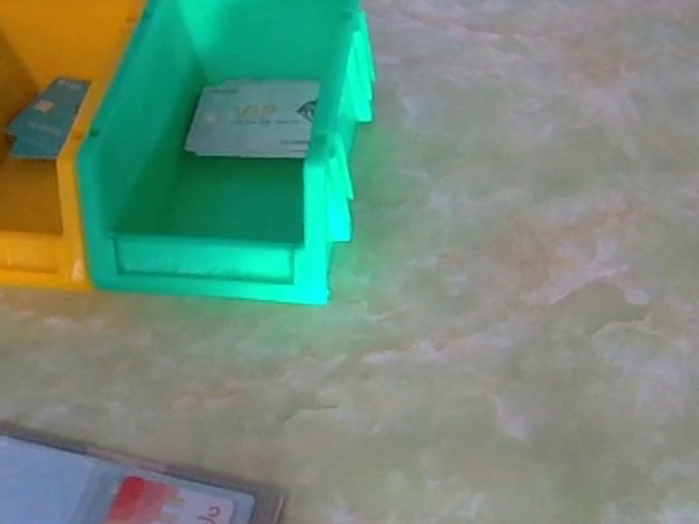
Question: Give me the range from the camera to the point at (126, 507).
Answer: 333 mm

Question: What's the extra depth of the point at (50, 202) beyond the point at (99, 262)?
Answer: 79 mm

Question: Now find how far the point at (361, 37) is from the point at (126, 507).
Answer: 263 mm

